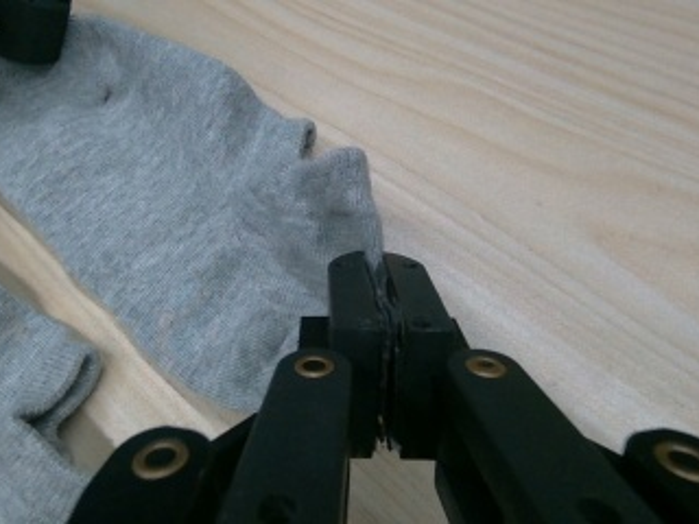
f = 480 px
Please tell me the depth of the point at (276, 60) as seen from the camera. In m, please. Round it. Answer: 0.17 m
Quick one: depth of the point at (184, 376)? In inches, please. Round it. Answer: 4 in
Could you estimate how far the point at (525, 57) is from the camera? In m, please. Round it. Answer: 0.16 m
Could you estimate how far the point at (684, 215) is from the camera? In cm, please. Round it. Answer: 13 cm
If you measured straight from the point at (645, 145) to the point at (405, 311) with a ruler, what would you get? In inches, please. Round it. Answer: 4 in
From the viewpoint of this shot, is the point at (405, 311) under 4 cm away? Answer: no
